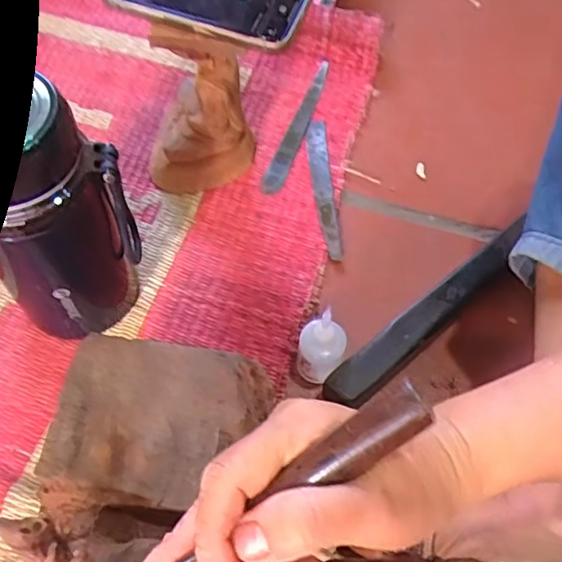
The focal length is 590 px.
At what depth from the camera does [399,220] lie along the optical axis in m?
0.572

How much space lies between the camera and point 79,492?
34.8 centimetres

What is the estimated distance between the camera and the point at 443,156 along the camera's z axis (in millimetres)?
614

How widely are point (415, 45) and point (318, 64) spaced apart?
0.387 feet

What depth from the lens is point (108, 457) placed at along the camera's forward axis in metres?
0.357

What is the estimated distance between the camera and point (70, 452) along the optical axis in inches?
14.02

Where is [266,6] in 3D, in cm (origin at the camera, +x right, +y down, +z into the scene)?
(-1.0, -19.9, 42.8)

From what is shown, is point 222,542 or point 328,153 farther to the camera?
point 328,153

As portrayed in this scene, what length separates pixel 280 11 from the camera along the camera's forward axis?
0.428 m

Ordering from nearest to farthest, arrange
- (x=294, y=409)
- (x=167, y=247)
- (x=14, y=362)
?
(x=294, y=409) < (x=14, y=362) < (x=167, y=247)

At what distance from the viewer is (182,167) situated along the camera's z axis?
21.93 inches

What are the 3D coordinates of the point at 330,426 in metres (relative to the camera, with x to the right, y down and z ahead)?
(0.019, 0.057, 0.232)

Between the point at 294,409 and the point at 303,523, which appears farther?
the point at 294,409

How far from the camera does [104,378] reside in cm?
37.9

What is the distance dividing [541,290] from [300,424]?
0.233 metres

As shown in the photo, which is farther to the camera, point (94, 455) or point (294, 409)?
point (94, 455)

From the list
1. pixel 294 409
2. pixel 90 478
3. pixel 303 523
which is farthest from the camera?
pixel 90 478

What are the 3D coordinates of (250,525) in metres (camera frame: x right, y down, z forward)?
(-0.011, 0.088, 0.213)

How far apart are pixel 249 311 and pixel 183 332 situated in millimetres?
59

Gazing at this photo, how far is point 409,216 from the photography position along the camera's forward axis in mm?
574

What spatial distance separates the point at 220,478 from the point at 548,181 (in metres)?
0.311

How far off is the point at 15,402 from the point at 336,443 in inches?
13.35

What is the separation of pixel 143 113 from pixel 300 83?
0.171 m
